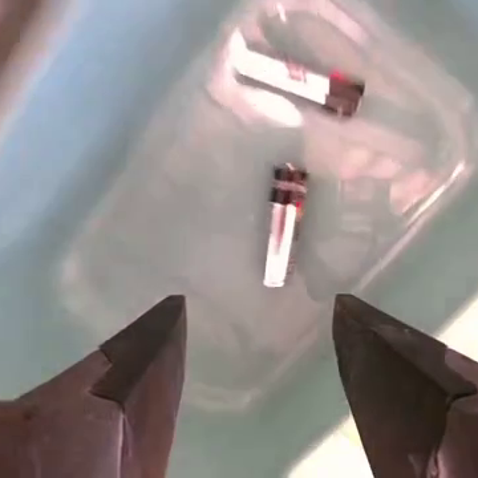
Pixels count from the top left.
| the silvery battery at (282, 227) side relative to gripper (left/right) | Right |
